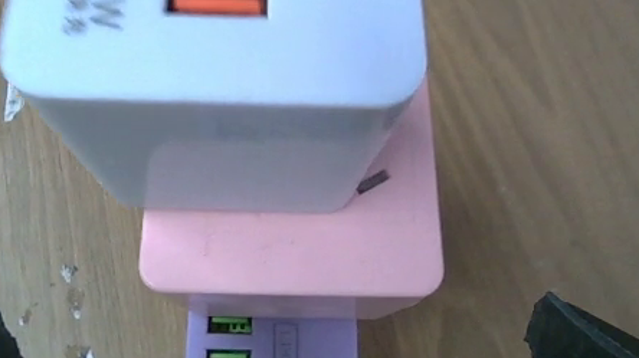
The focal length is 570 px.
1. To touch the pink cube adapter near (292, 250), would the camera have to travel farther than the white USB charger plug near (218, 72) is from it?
Yes
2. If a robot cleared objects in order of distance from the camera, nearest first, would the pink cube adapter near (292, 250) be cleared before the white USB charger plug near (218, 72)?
No
